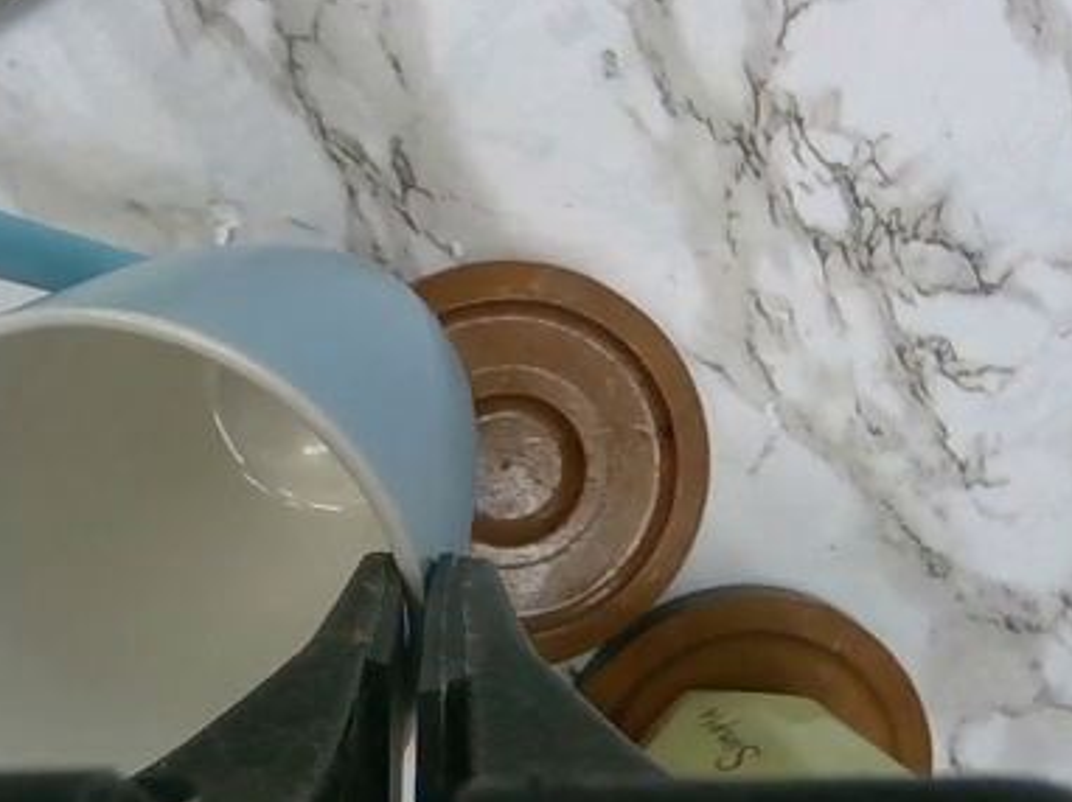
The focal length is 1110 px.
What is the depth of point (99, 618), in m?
0.184
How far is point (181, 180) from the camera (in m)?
0.282
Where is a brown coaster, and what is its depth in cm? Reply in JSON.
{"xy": [593, 433], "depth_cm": 29.3}
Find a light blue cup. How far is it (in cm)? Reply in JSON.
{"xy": [113, 494], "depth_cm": 19.3}
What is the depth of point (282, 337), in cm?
14.3
